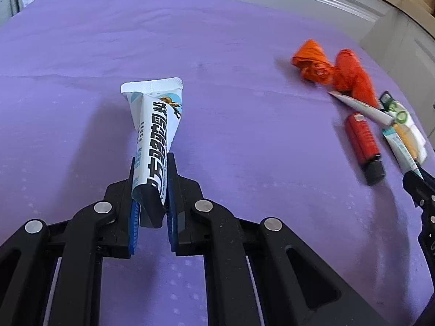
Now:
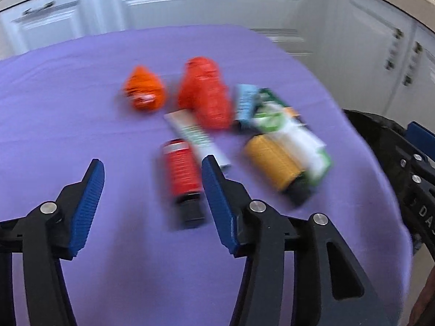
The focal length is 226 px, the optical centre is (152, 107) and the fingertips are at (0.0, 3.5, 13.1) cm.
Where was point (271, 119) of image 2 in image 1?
[398, 114]
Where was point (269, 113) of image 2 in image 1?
[396, 109]
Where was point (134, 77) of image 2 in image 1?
[305, 48]
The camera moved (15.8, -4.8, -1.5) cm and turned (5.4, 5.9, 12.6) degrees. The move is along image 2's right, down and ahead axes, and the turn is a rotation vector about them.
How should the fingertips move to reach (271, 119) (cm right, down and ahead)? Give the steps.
In image 1: (398, 114)
Lens distortion: too large to triangulate
Estimated depth ≈ 17.9 cm
Right of the camera ≈ 10.5 cm
Down from the camera ≈ 1.0 cm
From the fingertips = (right, down, depth) - fingertips = (10.5, 1.0, 17.9) - (0.0, 3.5, 13.1) = (10.5, -2.5, 4.8) cm
Between the fingers? no
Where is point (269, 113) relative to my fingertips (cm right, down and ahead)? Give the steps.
In image 1: (396, 109)
Lens distortion: too large to triangulate
Estimated depth ≈ 18.4 cm
Right of the camera ≈ 10.5 cm
Down from the camera ≈ 0.5 cm
From the fingertips = (right, down, depth) - fingertips = (10.5, 0.5, 18.4) - (0.0, 3.5, 13.1) = (10.5, -3.0, 5.3) cm
Between the fingers? no
